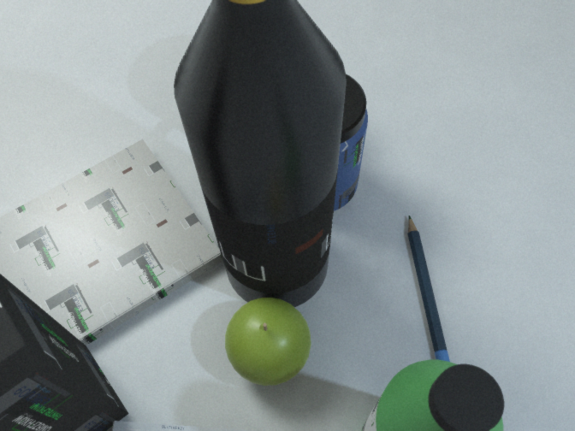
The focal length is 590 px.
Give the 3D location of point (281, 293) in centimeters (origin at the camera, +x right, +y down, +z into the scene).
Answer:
(-0.4, 6.0, 45.1)

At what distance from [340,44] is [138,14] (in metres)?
0.229

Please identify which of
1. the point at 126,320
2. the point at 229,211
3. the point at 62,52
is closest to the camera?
the point at 229,211

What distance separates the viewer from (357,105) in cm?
43.4

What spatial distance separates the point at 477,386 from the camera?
264 mm

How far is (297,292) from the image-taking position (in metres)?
0.458

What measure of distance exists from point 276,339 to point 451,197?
0.719 feet

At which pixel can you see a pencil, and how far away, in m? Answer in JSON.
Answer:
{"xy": [427, 293], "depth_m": 0.479}

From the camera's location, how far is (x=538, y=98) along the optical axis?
0.579 meters

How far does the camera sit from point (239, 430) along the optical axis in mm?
423

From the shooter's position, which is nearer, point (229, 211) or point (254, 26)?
point (254, 26)

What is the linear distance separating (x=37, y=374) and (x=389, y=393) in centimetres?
18.7

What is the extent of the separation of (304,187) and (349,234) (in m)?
0.202

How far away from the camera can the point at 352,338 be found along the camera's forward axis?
47.2 cm

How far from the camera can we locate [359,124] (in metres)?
0.433

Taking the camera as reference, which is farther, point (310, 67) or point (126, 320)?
point (126, 320)

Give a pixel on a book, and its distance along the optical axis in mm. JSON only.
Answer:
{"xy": [97, 244], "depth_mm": 499}

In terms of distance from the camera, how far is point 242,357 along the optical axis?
0.416 m

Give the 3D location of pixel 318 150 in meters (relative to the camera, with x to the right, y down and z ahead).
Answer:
(0.016, -0.033, 0.300)
